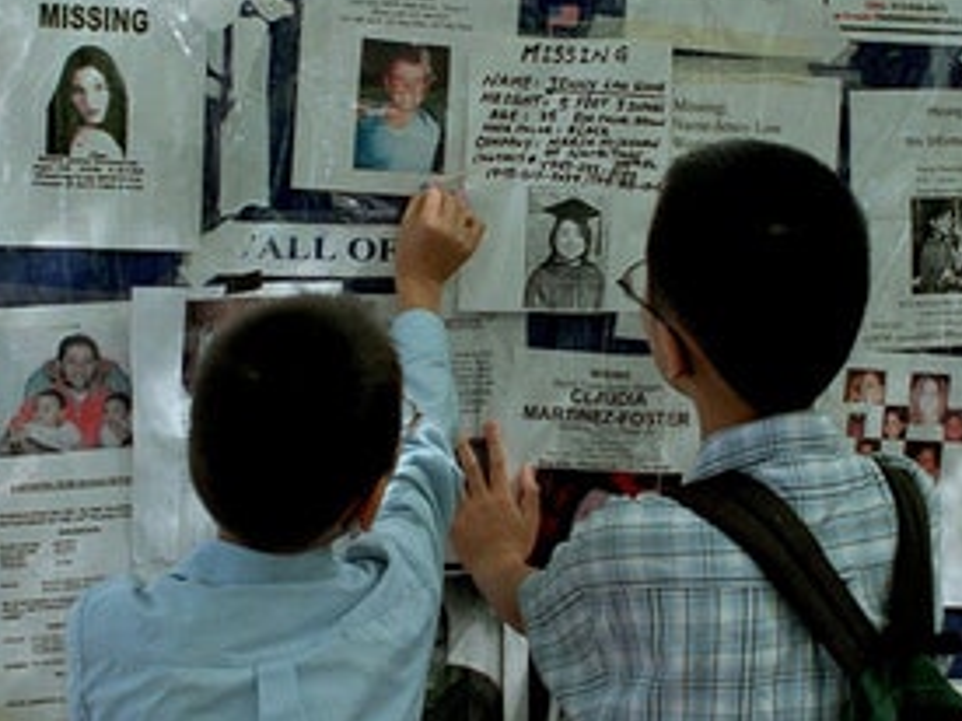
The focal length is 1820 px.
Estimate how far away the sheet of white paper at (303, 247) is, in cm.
172.4
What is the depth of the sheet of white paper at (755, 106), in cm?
185.1
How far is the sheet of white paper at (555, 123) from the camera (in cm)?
178.6
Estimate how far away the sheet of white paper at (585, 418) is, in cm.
183.7
